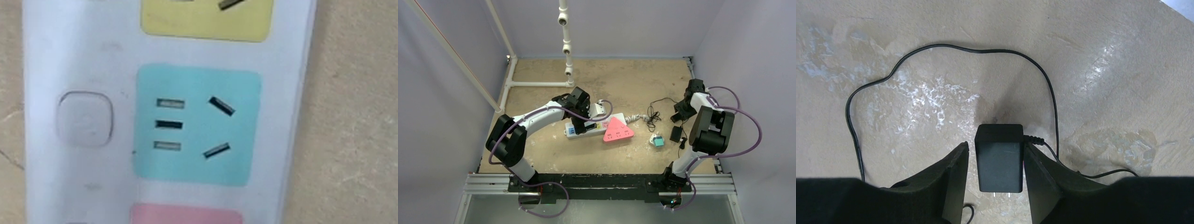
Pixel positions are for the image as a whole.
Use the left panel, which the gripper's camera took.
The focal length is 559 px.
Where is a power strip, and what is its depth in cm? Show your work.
Position in the image: (47, 171)
Endpoints: (25, 138), (293, 138)
Size in pixels = 293 - 25 = 268 px
Physical size ≈ 7.7 cm
Depth = focal length × physical size / size in pixels = 559 × 7.7 / 268 = 16.1 cm
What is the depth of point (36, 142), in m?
0.163
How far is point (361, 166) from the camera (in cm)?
18.9
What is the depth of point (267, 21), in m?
0.145
